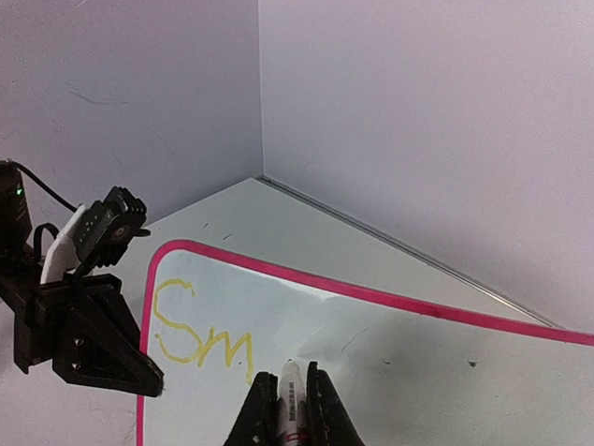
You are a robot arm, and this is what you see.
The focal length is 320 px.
[request] Compare the depth of the white marker at (291, 388) and the spot at pixel (274, 207); which is closer to the camera?
(1) the spot at pixel (274, 207) (2) the white marker at (291, 388)
[reply] 2
[request] What distance is the spot at pixel (403, 26) from the camera at?
(1) 0.443 m (2) 1.114 m (3) 0.703 m
[reply] 1
[request] Looking at this photo, what's the depth of the spot at pixel (347, 240)?
(1) 0.321 m (2) 0.610 m (3) 0.169 m
[reply] 2
